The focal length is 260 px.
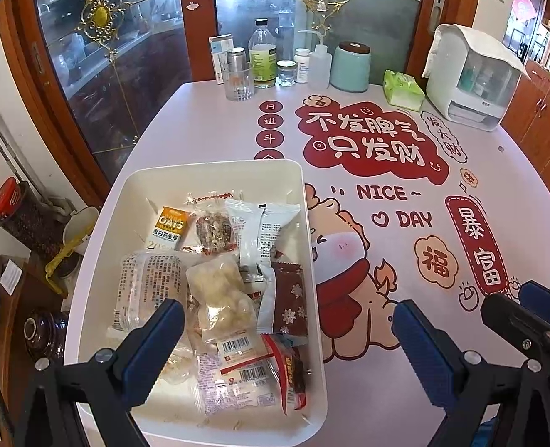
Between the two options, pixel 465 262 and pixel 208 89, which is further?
pixel 208 89

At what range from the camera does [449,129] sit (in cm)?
55.5

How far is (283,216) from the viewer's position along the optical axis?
298 mm

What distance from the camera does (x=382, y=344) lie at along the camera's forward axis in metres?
0.268

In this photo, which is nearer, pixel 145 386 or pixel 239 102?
pixel 145 386

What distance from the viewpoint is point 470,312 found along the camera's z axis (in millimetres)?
278

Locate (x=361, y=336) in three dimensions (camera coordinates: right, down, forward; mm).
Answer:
(104, 137, 276)

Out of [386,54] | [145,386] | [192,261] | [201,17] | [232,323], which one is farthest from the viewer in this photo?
[386,54]

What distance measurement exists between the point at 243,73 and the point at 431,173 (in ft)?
1.610

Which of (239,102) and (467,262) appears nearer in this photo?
(467,262)

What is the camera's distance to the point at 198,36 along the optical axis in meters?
0.571

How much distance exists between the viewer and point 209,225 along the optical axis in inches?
12.89

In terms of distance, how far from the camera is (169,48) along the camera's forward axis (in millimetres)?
633

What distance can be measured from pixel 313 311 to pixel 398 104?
635 mm

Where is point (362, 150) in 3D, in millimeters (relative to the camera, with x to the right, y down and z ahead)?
(173, -147, 475)

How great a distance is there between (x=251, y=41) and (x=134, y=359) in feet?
2.298

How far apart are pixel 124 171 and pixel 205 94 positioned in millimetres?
326

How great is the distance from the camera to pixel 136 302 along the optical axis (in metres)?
0.232

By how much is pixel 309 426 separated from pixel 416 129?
638mm

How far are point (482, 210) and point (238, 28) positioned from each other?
30.44 inches

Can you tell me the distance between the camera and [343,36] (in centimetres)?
59.4

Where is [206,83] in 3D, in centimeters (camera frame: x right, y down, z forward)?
(-21.3, -42.8, 68.0)

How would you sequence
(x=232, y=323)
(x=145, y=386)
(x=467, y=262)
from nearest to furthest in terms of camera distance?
(x=145, y=386) < (x=232, y=323) < (x=467, y=262)
